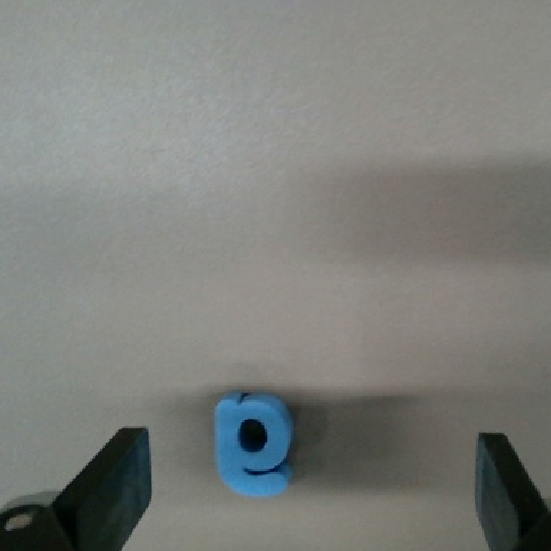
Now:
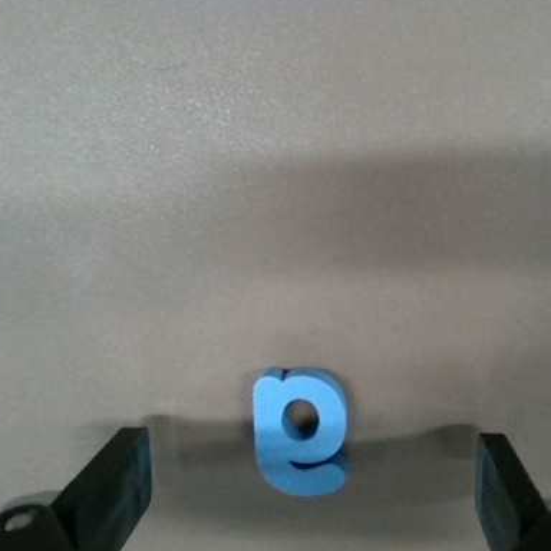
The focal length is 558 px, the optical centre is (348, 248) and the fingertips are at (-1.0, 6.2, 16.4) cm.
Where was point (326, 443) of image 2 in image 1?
[273, 454]
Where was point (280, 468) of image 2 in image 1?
[235, 473]
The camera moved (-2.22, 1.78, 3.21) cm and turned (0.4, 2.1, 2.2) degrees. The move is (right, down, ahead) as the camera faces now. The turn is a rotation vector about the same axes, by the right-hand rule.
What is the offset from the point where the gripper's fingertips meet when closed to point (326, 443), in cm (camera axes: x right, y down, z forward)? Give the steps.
Match in image 1: (273, 454)
Lens distortion: small
Without the rotation = (273, 454) rotated by (-0.4, -2.1, -2.2) degrees = (260, 463)
Parallax in x = 260 - 326 = -66 px
Pixels from centre = 260 - 348 = -88 px
Depth = (focal length * move right - pixels from centre * move ahead) / parallax = (558 * (-2.22) - (-88) * 3.21) / (-66) = (-1238.76 - (-282.48)) / (-66) = -956.28 / (-66) = 14.5 cm
Right of the camera = (x - centre x) * depth / focal length = (326 - 348) * 14.5 / 558 = -0.6 cm
Down from the camera = (y - centre y) * depth / focal length = (443 - 248) * 14.5 / 558 = 5.1 cm
From the fingertips = (right, down, depth) - fingertips = (-0.6, 5.1, 14.5) - (-1.0, 6.2, 16.4) = (0.4, -1.1, -1.9) cm
Between the fingers? maybe
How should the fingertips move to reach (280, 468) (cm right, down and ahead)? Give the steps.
Match in image 1: (235, 473)
Lens distortion: small
Without the rotation = (235, 473) rotated by (-0.4, -2.1, -2.2) degrees = (222, 484)
Parallax in x = 222 - 280 = -58 px
Pixels from centre = 222 - 348 = -126 px
Depth = (focal length * move right - pixels from centre * move ahead) / parallax = (558 * (-2.22) - (-126) * 3.21) / (-58) = (-1238.76 - (-404.46)) / (-58) = -834.3 / (-58) = 14.4 cm
Right of the camera = (x - centre x) * depth / focal length = (280 - 348) * 14.4 / 558 = -1.8 cm
Down from the camera = (y - centre y) * depth / focal length = (468 - 248) * 14.4 / 558 = 5.7 cm
From the fingertips = (right, down, depth) - fingertips = (-1.8, 5.7, 14.4) - (-1.0, 6.2, 16.4) = (-0.8, -0.5, -2.0) cm
Between the fingers? yes
